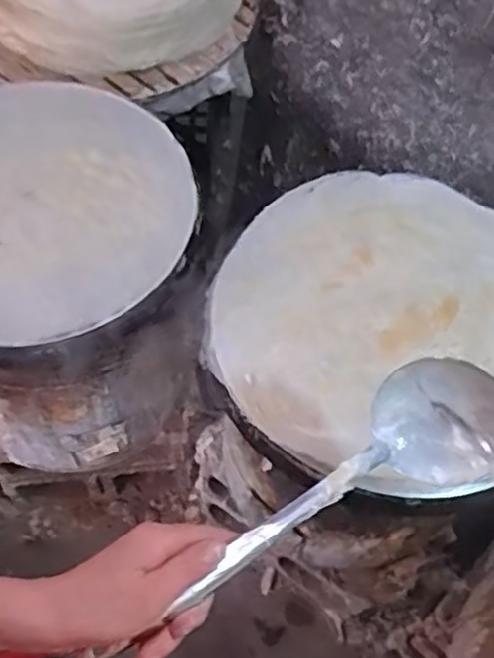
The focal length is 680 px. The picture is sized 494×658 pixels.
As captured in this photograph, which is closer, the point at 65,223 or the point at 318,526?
the point at 65,223

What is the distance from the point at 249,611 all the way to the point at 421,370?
3.702ft

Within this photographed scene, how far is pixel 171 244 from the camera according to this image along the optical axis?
760mm

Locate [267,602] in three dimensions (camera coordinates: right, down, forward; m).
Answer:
(0.045, 0.607, 1.486)

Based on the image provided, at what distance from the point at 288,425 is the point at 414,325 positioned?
177 mm

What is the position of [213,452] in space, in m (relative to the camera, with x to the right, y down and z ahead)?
(-0.054, 0.203, 1.101)

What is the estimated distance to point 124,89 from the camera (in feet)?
3.324

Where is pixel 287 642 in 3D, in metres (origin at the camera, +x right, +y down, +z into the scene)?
(0.087, 0.681, 1.448)

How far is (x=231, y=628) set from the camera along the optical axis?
1468 millimetres

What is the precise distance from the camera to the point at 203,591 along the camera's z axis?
0.444 metres

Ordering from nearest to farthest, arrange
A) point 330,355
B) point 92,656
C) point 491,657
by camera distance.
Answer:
point 92,656, point 330,355, point 491,657

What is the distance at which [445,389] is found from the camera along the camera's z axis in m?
0.531

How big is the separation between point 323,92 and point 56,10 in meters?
0.420

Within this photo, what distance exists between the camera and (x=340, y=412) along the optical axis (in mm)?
684

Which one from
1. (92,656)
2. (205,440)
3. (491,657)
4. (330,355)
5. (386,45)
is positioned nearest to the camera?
(92,656)

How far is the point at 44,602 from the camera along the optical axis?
0.402 meters

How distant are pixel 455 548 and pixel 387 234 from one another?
533 millimetres

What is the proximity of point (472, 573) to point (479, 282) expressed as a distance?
49.4 cm

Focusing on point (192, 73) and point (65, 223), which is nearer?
point (65, 223)

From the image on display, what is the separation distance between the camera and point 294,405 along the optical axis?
691 millimetres

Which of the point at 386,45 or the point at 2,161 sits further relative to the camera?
the point at 386,45

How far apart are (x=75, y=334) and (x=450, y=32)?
0.588 m

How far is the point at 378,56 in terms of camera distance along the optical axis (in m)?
0.987
